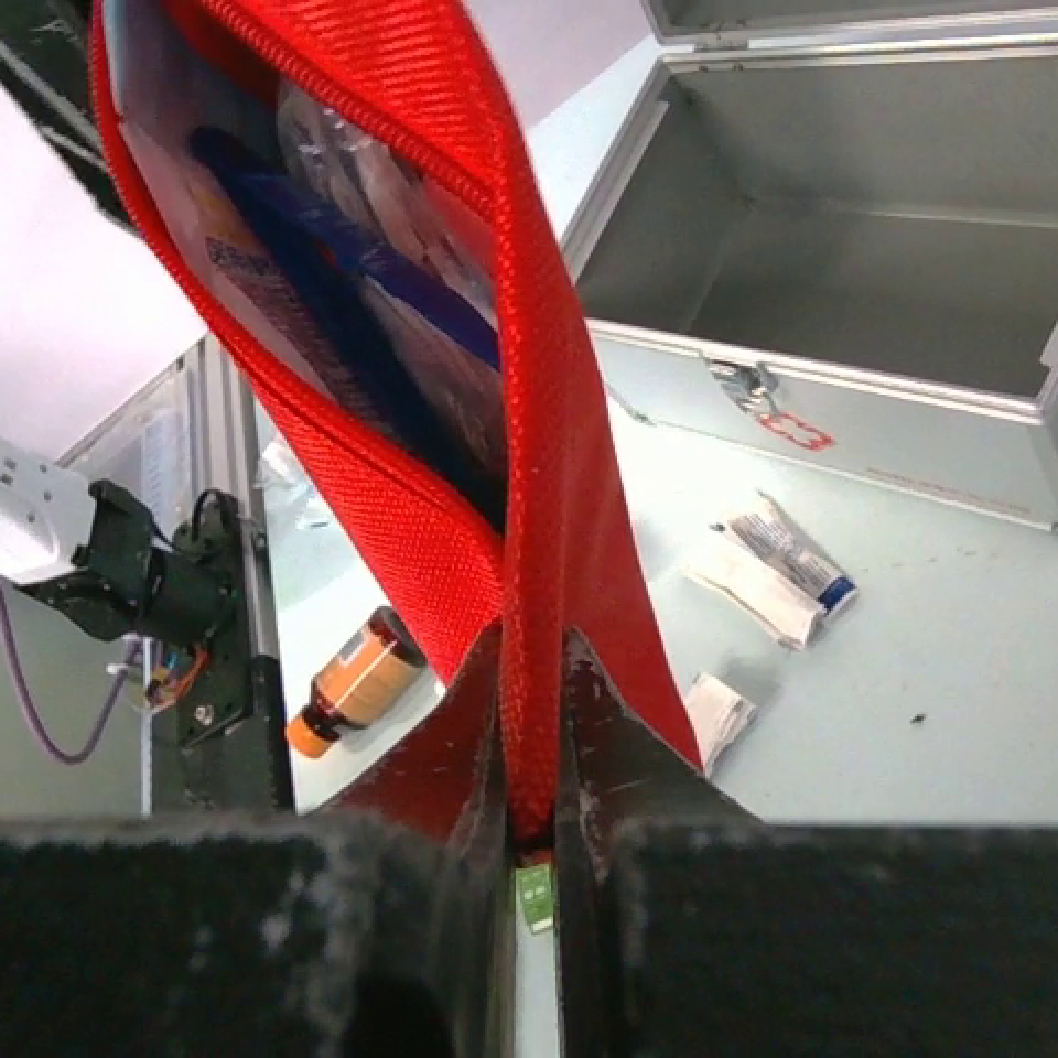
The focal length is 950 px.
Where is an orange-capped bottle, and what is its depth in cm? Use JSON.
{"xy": [373, 671], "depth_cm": 55.2}
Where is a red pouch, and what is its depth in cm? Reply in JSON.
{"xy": [386, 60], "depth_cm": 12.3}
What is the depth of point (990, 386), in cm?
44.3
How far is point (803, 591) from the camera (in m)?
0.447
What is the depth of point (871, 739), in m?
0.417
